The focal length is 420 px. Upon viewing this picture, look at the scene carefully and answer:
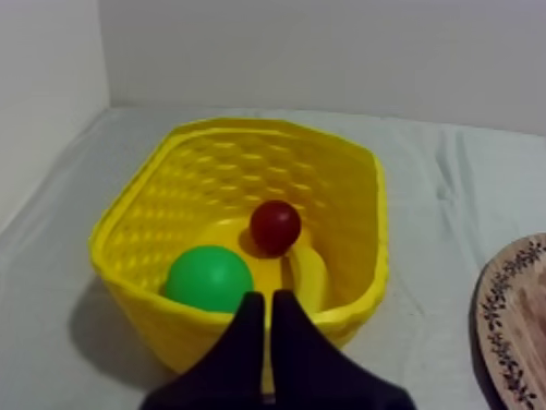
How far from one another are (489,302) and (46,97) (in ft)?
1.804

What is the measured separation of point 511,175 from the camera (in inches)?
19.73

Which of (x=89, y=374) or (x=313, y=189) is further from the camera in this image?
(x=313, y=189)

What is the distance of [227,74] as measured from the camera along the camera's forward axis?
2.023 feet

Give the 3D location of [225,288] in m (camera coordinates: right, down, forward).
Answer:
(-0.033, 0.058, 0.290)

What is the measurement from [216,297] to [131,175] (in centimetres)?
26.9

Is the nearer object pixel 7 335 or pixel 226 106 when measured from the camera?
pixel 7 335

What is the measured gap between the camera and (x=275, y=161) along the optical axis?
0.393 metres

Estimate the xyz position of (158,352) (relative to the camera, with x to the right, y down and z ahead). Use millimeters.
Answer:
(-72, 93, 248)

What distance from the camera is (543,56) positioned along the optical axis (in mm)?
525

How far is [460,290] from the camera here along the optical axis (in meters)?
0.353

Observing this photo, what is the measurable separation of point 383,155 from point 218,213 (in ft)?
0.813

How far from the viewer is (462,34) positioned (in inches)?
21.05

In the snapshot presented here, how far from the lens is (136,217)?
0.976ft

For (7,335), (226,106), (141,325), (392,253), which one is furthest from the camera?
(226,106)

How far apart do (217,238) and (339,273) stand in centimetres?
12.6

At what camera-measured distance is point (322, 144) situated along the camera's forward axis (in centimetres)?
36.9

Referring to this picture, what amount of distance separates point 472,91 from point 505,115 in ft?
0.239

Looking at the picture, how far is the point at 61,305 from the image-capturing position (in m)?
0.331

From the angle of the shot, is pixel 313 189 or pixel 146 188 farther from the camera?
pixel 313 189

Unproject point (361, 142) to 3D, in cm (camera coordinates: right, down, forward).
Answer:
(12.1, -8.6, 56.8)

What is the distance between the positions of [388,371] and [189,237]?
21.2 cm

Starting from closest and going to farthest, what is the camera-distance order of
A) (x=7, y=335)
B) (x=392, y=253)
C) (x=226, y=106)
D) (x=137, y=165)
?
(x=7, y=335)
(x=392, y=253)
(x=137, y=165)
(x=226, y=106)
